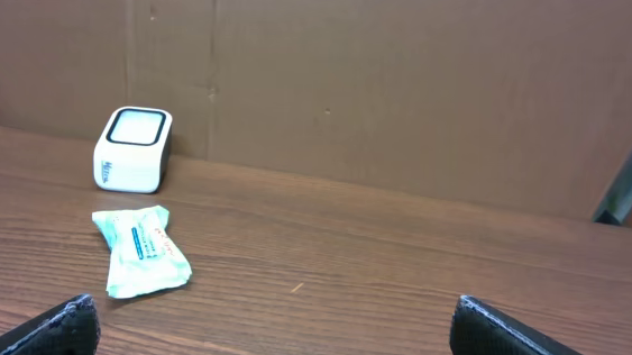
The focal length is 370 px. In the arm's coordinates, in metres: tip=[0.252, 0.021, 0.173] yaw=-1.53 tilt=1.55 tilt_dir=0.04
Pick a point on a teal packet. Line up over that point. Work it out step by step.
Teal packet: pixel (149, 267)
Going straight down, the gripper lands: below the picture
Gap right in the picture: about -0.096 m
Gap up in the picture: about 0.195 m
Picture right, in the arm's axes = (cos(yaw), sin(yaw)) = (cos(-1.53), sin(-1.53)) = (0.041, -0.999)
Picture up, in the arm's axes = (-sin(yaw), cos(yaw)) = (0.999, 0.041)
Move = gap right * picture right + gap up * picture up = -0.096 * (0.041, -0.999) + 0.195 * (0.999, 0.041) = (0.191, 0.104) m
New position = tip + move = (0.252, 0.021) + (0.191, 0.104) = (0.443, 0.125) m
Distance to move = sqrt(0.191^2 + 0.104^2) = 0.217 m
Lined up before moving (within 0.02 m)? 0.217 >= 0.02, so no
